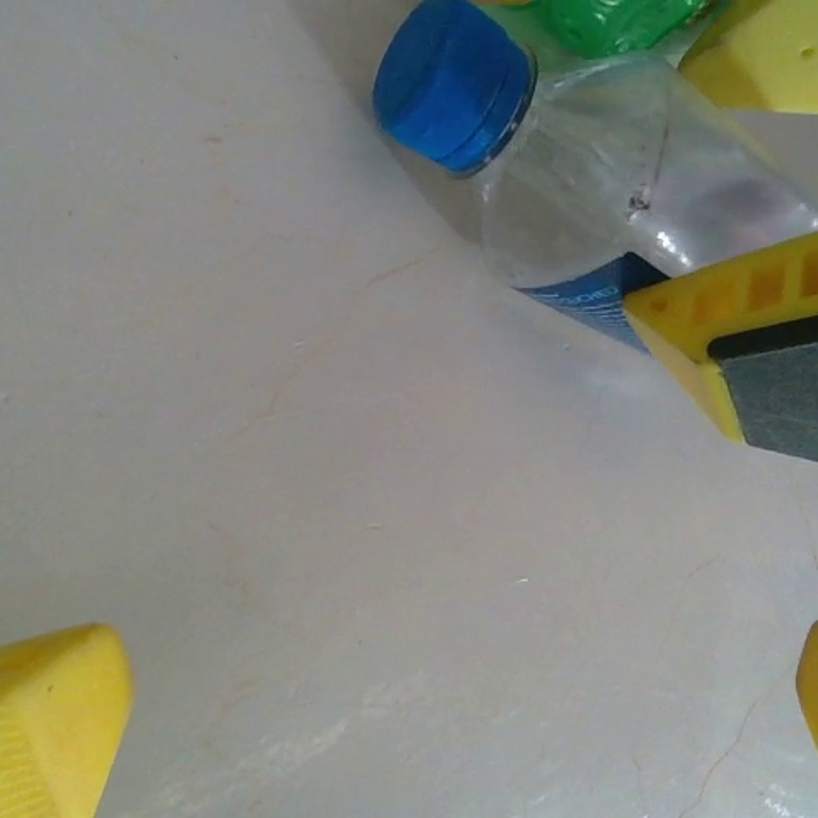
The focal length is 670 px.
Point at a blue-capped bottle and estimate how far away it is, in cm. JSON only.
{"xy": [604, 166], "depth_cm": 14.0}
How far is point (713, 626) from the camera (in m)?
0.238
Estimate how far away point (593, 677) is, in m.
0.195
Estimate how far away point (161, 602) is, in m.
0.122
